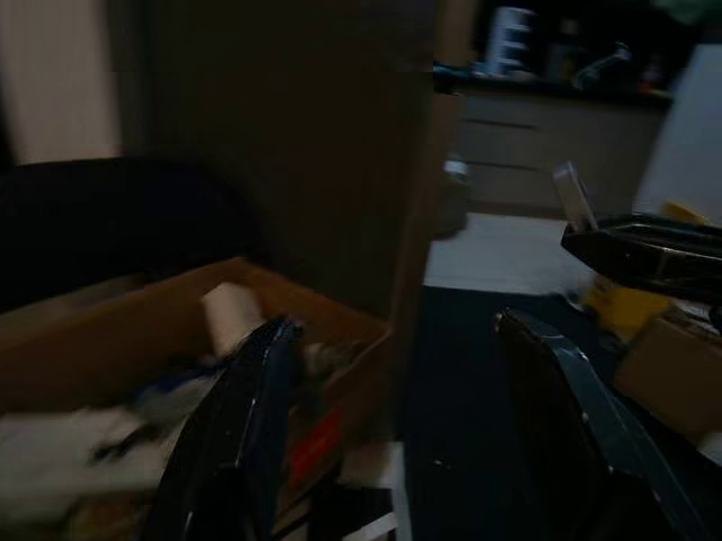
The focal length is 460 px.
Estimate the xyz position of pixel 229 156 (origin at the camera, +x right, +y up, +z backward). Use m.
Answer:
(-0.243, 0.193, -0.826)

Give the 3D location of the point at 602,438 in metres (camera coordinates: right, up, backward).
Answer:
(0.036, -0.026, -0.069)

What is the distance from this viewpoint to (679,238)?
0.604 ft

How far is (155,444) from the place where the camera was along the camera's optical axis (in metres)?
0.512

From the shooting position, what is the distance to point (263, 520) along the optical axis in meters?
0.074

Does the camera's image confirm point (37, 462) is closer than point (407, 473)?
Yes

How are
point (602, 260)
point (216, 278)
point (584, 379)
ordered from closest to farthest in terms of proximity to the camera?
point (584, 379), point (602, 260), point (216, 278)

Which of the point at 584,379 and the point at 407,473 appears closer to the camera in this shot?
the point at 584,379

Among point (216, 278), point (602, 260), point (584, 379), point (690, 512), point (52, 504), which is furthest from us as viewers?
point (216, 278)

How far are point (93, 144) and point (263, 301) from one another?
355mm

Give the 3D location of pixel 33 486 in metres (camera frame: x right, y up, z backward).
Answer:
(-0.319, -0.215, -0.441)

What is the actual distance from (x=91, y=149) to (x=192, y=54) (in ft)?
0.751

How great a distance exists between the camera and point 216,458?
0.226ft

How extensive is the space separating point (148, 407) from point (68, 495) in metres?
0.126

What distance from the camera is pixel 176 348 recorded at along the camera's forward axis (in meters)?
0.703

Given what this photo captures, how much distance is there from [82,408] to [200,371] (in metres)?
0.147

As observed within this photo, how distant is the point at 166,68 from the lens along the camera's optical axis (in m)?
0.784

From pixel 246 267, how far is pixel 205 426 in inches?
28.00

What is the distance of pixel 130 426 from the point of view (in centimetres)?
52.4

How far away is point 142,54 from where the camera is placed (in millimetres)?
776

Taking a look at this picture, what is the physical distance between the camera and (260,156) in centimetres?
82.4

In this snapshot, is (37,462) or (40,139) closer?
(37,462)

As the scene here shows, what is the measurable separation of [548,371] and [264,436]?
5.1 cm
